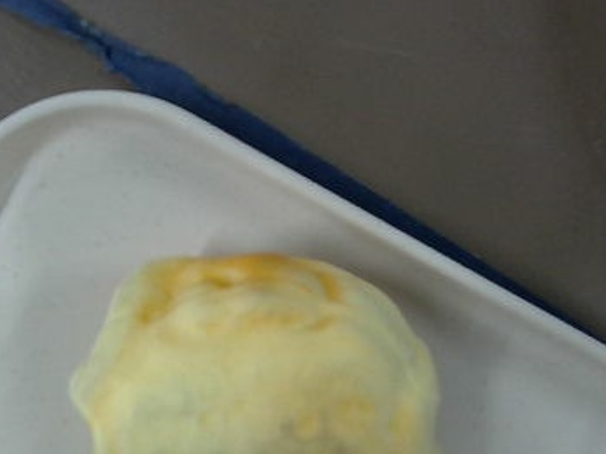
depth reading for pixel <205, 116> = 7 inches
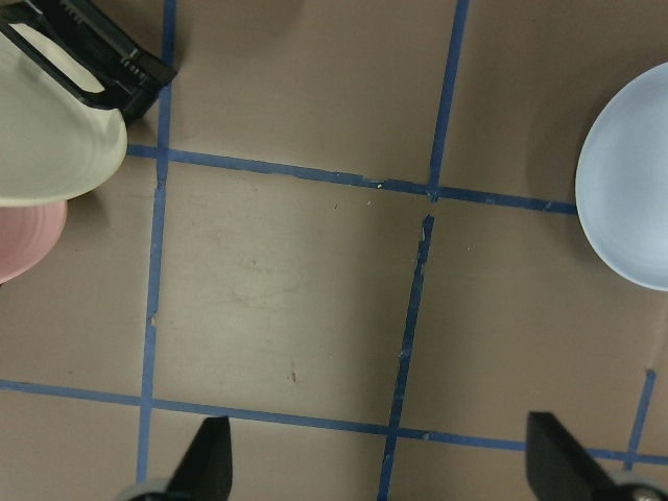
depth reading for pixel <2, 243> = 15 inches
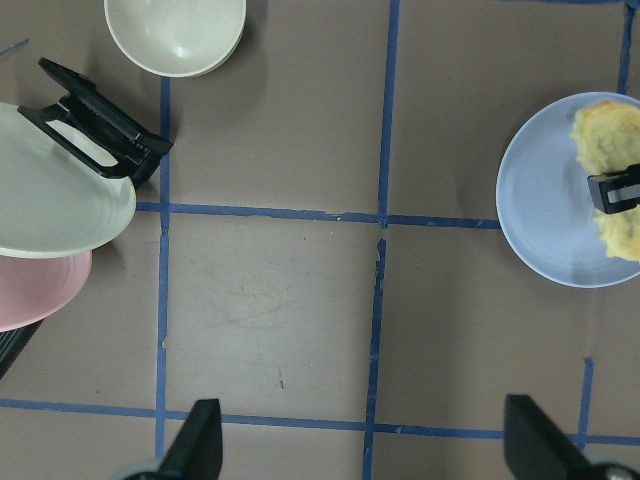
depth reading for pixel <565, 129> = 19 inches
